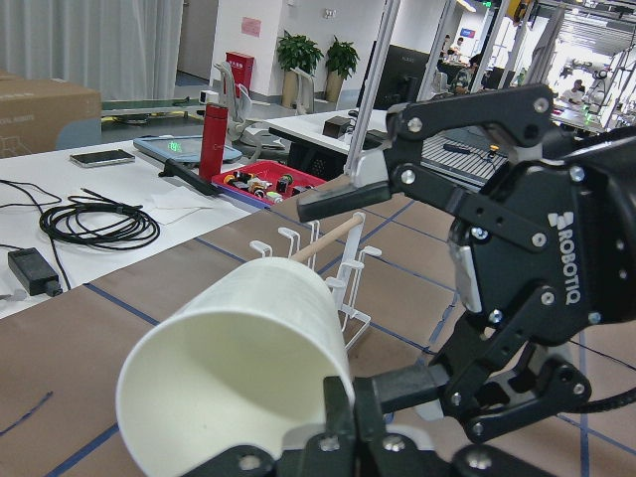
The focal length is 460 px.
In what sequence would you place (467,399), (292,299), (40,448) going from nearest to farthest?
(292,299), (467,399), (40,448)

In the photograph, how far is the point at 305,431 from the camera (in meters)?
0.177

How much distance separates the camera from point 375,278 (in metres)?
0.899

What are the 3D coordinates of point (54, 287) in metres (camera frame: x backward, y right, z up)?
(-0.748, -0.437, -0.081)

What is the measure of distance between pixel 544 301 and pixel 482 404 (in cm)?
6.3

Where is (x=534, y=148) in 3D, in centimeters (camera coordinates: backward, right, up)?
(-19.0, 8.8, 3.7)

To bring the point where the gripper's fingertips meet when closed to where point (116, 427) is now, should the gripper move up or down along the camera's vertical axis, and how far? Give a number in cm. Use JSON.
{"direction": "down", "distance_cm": 14.2}

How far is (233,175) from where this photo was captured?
1.340m

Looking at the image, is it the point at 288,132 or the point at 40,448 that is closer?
the point at 40,448

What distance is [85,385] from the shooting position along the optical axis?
1.716ft

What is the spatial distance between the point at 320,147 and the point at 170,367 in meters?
1.906

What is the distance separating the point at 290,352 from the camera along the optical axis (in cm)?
21.4

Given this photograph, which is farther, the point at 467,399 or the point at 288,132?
the point at 288,132

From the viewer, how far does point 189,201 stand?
3.940 ft

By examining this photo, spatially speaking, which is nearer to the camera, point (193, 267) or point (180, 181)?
point (193, 267)

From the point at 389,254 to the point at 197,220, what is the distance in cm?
47.3

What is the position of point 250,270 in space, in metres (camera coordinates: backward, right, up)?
(-0.194, -0.030, -0.014)

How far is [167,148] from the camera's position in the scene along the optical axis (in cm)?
143.2

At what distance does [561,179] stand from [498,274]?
47 mm

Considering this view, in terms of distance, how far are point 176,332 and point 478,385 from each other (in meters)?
0.132

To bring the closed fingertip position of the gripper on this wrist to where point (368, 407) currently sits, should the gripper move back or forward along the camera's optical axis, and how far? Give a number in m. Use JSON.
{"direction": "back", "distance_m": 0.024}

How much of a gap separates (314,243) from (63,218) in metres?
0.675

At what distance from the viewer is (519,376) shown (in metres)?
0.220

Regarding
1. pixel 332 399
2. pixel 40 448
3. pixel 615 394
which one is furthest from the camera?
pixel 615 394

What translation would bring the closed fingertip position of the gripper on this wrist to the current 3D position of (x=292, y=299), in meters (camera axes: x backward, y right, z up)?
(-0.007, -0.023, 0.036)

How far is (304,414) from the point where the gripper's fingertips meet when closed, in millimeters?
35

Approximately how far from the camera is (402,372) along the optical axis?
8.70 inches
